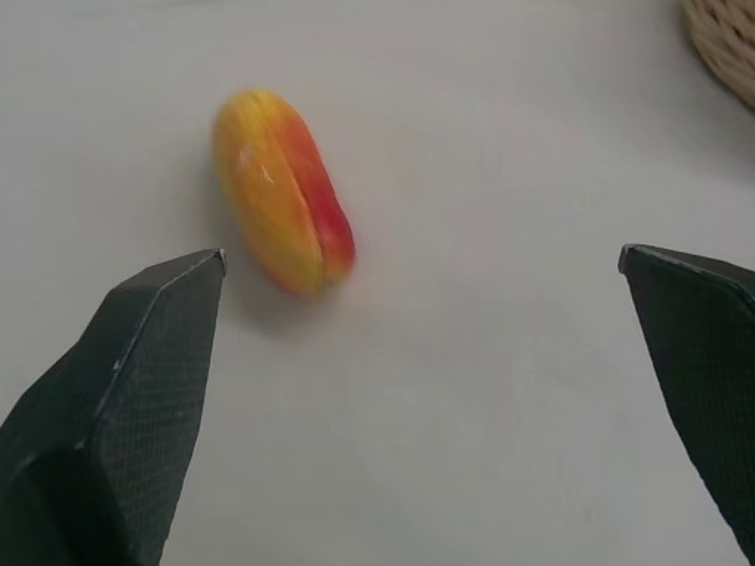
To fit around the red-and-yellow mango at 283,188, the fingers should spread four centimetres.
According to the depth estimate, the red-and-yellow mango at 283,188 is twenty-four centimetres from the camera.
